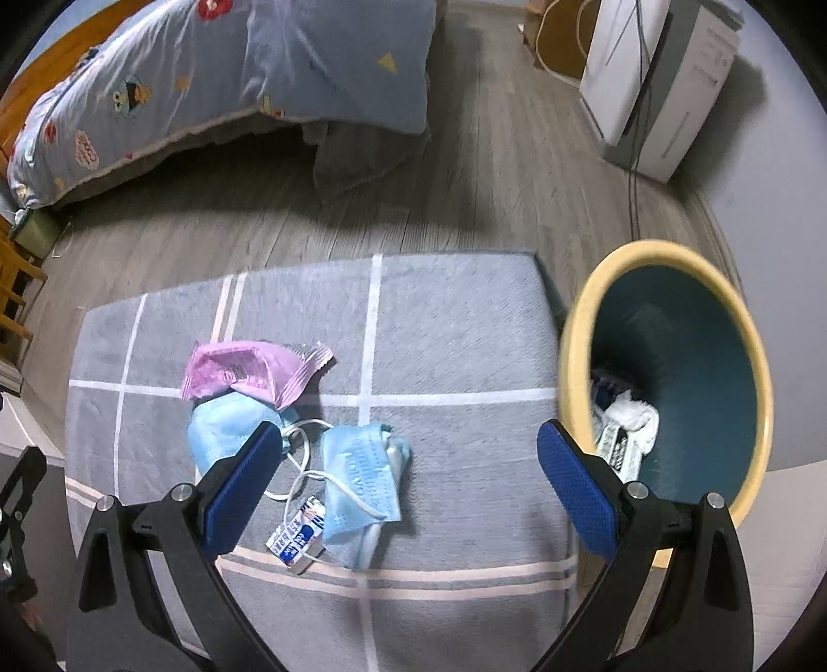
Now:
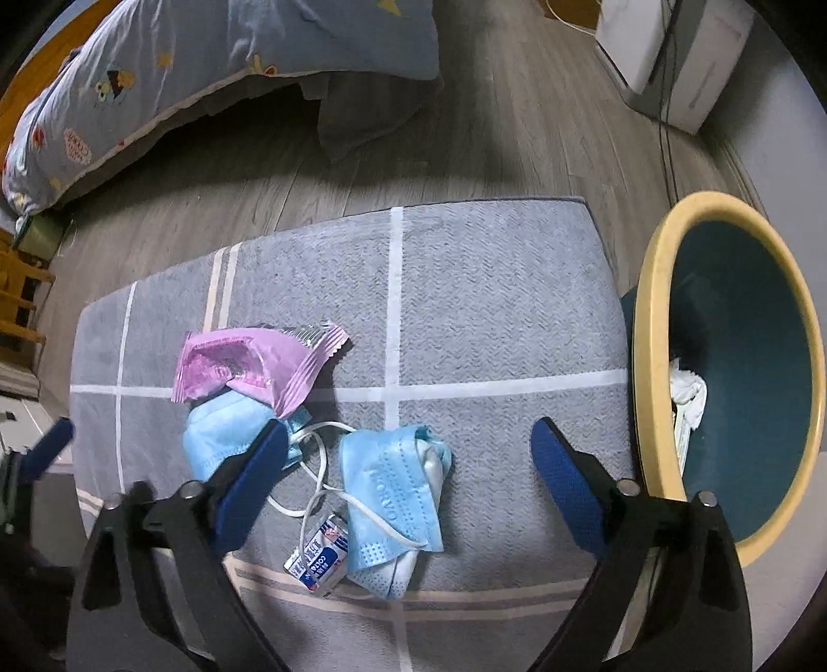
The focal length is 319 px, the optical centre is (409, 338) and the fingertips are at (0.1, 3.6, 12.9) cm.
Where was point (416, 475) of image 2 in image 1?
[381, 457]
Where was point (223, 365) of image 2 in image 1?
[229, 370]
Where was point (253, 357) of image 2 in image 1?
[258, 363]
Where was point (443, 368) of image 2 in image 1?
[405, 383]
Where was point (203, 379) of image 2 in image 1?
[210, 381]
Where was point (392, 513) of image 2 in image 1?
[361, 489]
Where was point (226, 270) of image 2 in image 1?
[234, 294]
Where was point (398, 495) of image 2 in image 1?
[366, 474]
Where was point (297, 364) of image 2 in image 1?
[293, 371]
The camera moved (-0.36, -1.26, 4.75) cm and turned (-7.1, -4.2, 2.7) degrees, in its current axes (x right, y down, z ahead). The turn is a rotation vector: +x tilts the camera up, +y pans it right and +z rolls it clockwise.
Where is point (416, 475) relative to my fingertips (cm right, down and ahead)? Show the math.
In image 1: (381, 457)
Lens distortion: small
Corrected for the turn = (381, 457) rotated by (7.1, 4.2, -2.7) degrees = (410, 414)
Disparity in y = 414 - 475 = -61 px
Pixels from centre = 414 - 338 = 76 px
Depth = (focal length * move down - pixels from centre * move ahead) / disparity = (319 * (-1.26) - 76 * 4.75) / (-61) = (-401.94 - 361) / (-61) = -762.94 / (-61) = 12.5 cm
Right of the camera: about 0.3 cm
Down from the camera: about 5.7 cm
Offset = (right, down, depth) - fingertips = (0.3, 5.7, 12.5) - (0.1, 3.6, 12.9) = (0.2, 2.1, -0.4) cm
Is that point where the fingertips would close? no
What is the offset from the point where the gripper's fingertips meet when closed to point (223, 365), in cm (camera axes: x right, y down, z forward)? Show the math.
In image 1: (229, 370)
Lens distortion: large, but it has little effect on this depth
Corrected for the turn = (229, 370) rotated by (7.1, 4.2, -2.7) degrees = (260, 337)
Disparity in x = 260 - 223 = 37 px
Pixels from centre = 260 - 409 = -149 px
Depth = (focal length * move right - pixels from centre * move ahead) / disparity = (319 * (-0.36) - (-149) * 4.75) / 37 = (-114.84 - (-707.75)) / 37 = 592.91 / 37 = 16.0 cm
Right of the camera: about -10.7 cm
Down from the camera: about 1.6 cm
Offset = (right, down, depth) - fingertips = (-10.7, 1.6, 16.0) - (0.1, 3.6, 12.9) = (-10.8, -2.0, 3.1) cm
Is that point where the fingertips would close? no
